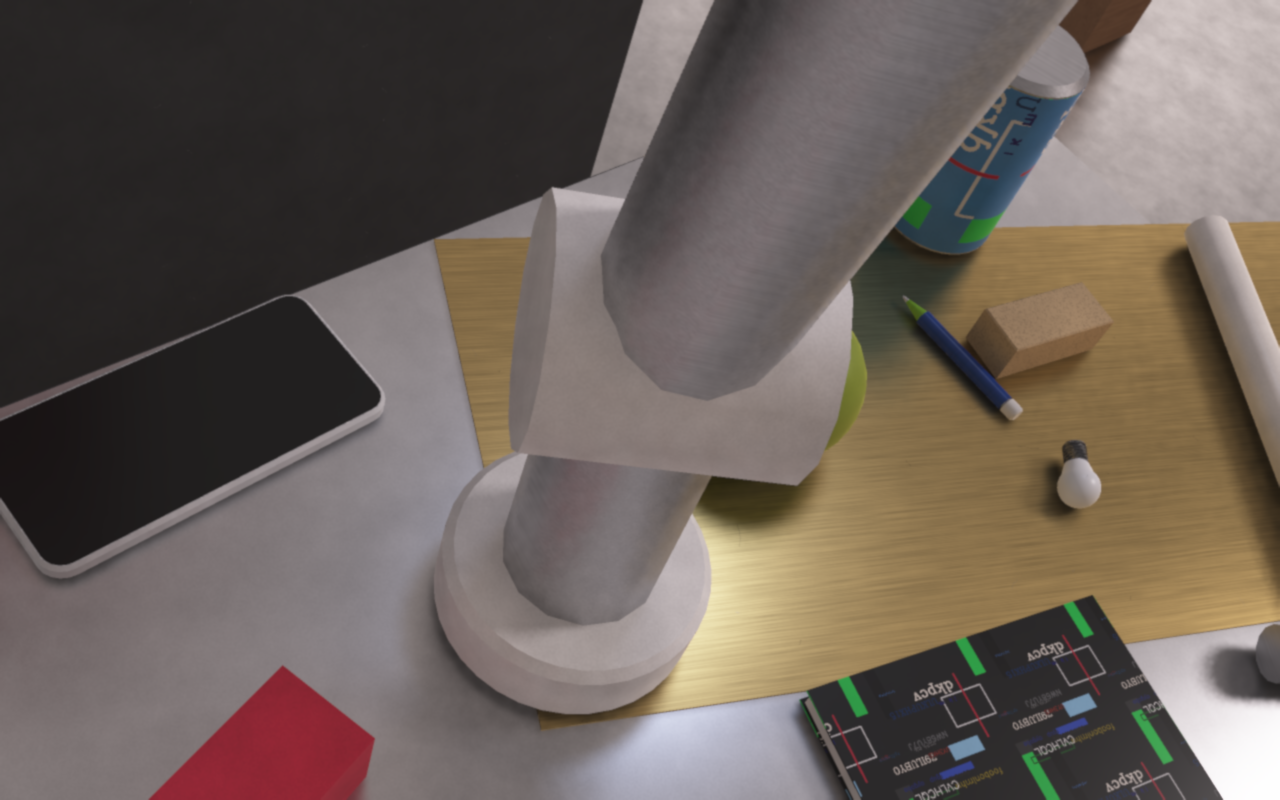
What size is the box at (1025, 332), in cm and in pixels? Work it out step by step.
Actual span ≈ 7.4 cm
Edge pixels: (974, 349), (1102, 309)
Span in the image = √((1102 - 974)² + (349 - 309)²) = 134 px
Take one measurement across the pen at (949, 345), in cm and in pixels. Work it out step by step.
Actual span ≈ 8.7 cm
Edge pixels: (902, 296), (1017, 416)
Span in the image = √((1017 - 902)² + (416 - 296)²) = 166 px
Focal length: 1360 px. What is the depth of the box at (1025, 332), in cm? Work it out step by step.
Depth = focal length × actual span / span in the image = 1360 × 7.4 / 134 = 75.1 cm
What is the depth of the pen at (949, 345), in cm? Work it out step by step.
Depth = focal length × actual span / span in the image = 1360 × 8.7 / 166 = 71.3 cm
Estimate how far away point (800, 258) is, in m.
0.322
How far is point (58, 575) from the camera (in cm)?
51.7
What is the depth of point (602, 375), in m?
0.392
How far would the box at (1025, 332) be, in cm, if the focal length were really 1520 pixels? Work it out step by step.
Depth = focal length × actual span / span in the image = 1520 × 7.4 / 134 = 83.9 cm
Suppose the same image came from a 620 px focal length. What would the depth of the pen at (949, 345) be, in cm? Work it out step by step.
Depth = focal length × actual span / span in the image = 620 × 8.7 / 166 = 32.5 cm
